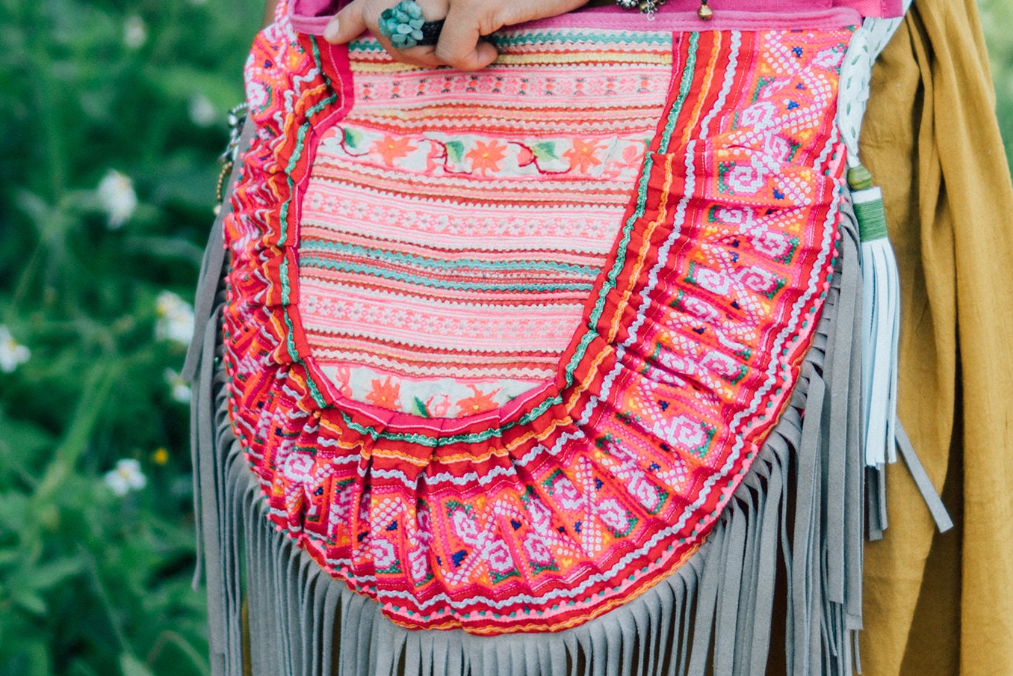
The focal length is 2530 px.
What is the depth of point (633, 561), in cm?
136.6
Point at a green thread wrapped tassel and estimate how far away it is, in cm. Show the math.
Position in the image: (878, 321)
Opposite edges: (866, 167), (884, 465)
Span in the image = sqrt((884 - 866)^2 + (465 - 167)^2) = 299 px
Real span: about 16.5 cm
Distance from the camera = focal length * real span / span in the image = 2530 * 16.5 / 299 = 139.6 cm
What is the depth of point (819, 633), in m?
1.414
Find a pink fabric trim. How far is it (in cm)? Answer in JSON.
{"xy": [674, 14], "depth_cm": 138.9}
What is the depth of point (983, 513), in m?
1.474
